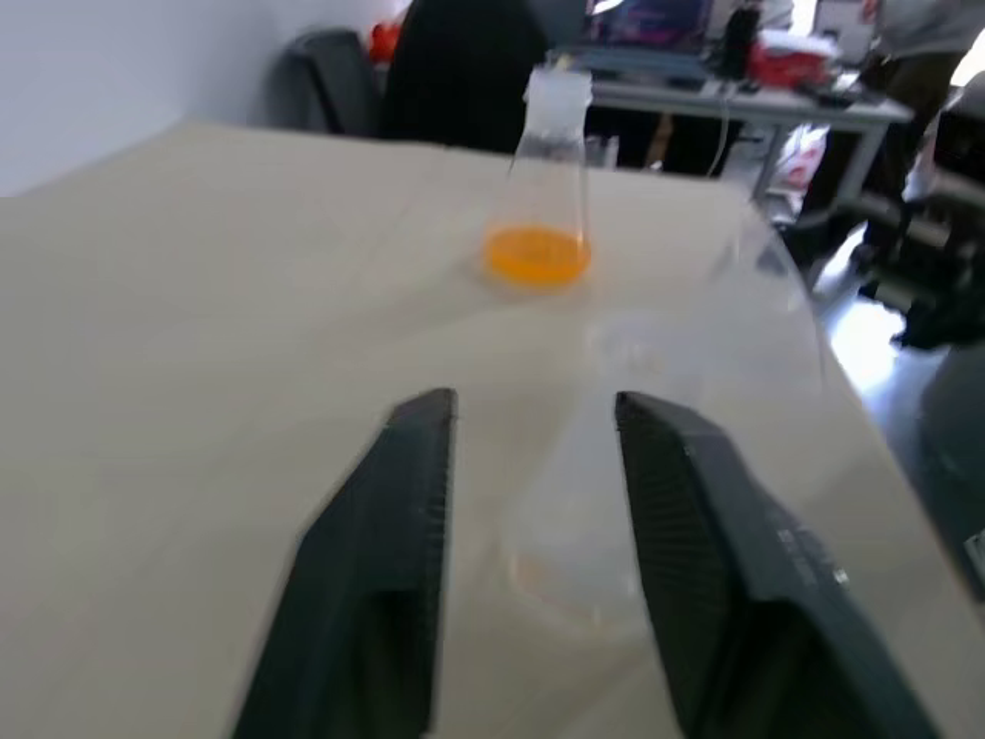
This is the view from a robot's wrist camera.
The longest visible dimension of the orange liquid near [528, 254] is 3.5 inches.
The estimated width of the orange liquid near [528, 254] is 1.9 inches.
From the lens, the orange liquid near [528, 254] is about 18.8 inches away.
